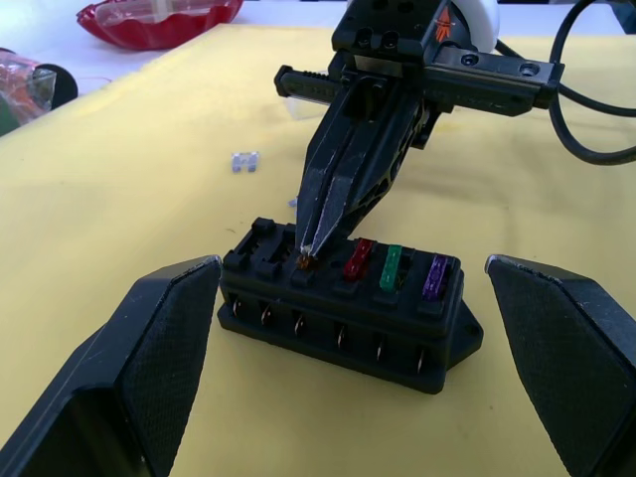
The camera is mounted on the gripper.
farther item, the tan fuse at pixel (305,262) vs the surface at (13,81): surface at (13,81)
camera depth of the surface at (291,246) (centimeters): 15.6
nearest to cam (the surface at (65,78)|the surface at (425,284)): surface at (425,284)
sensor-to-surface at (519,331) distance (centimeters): 8.8
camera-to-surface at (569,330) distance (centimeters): 7.0
